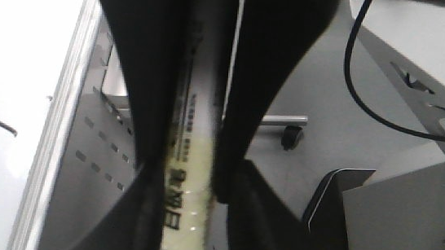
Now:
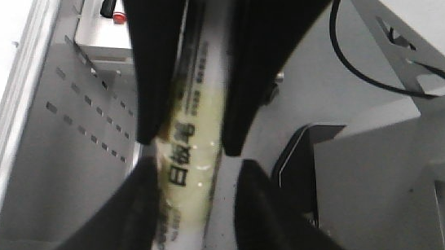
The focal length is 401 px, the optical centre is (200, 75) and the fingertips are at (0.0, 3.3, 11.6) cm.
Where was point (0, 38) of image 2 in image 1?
[35, 93]
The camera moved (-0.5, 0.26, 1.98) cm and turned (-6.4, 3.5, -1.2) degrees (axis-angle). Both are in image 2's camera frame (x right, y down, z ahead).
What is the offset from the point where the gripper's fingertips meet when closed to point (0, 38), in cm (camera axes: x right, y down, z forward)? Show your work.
Same point in image 1: (35, 93)
Lens distortion: small
With the camera's turn undone = (35, 93) rotated by (6.4, -3.5, 1.2) degrees = (5, 44)
Parallax in y = 44 − 38 = 6 px, too small to triangulate
Estimated depth ≈ 28.3 cm
Right of the camera ≈ -14.0 cm
Down from the camera ≈ -2.5 cm
Offset = (right, down, depth) − fingertips = (-14.0, -2.5, 28.3) − (0.0, 3.3, 11.6) = (-14.0, -5.8, 16.7) cm
Between the fingers? no
